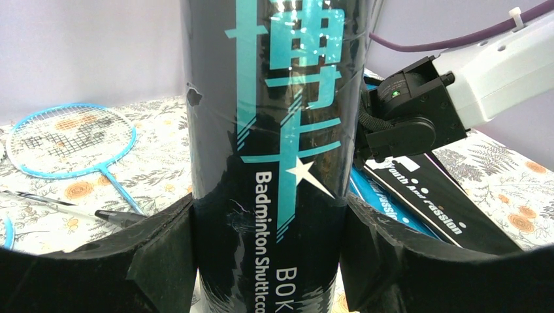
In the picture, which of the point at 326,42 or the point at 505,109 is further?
the point at 505,109

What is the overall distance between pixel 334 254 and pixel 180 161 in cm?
45.4

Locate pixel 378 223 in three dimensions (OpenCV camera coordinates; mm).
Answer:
(34, 22, 95)

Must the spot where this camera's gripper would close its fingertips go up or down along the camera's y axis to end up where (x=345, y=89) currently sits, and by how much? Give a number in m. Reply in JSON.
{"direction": "up", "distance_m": 0.041}

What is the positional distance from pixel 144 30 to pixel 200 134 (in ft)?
2.041

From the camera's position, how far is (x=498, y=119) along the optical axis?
2.243 ft

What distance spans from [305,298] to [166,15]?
0.656 metres

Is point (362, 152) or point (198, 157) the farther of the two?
point (362, 152)

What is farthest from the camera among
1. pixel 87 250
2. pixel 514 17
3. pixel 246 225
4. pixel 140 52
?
pixel 140 52

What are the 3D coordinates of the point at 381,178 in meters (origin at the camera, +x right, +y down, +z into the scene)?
(0.179, 0.033, 0.486)

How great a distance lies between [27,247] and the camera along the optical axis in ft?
1.181

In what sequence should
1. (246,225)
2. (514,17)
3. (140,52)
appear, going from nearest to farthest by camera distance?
(246,225), (514,17), (140,52)

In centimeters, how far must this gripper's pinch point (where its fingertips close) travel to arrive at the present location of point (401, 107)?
14.9

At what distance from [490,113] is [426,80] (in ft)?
0.183

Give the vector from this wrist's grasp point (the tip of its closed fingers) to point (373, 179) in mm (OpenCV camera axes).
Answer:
(169, 17, 343)

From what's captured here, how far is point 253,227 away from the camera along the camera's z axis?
9.1cm

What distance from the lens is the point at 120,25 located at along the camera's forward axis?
1.840 ft

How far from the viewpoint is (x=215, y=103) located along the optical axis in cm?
8.2

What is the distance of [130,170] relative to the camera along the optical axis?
483 millimetres

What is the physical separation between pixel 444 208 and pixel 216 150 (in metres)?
0.468

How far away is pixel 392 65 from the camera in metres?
0.900

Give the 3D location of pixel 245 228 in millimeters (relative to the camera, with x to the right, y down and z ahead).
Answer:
(-11, 22, 91)

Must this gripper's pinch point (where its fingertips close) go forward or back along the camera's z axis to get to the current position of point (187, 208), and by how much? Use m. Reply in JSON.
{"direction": "back", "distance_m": 0.042}

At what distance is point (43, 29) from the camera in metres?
0.504

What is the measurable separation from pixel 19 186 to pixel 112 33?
331 millimetres

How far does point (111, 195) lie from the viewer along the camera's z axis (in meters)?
0.437

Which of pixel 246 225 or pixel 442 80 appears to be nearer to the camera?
pixel 246 225
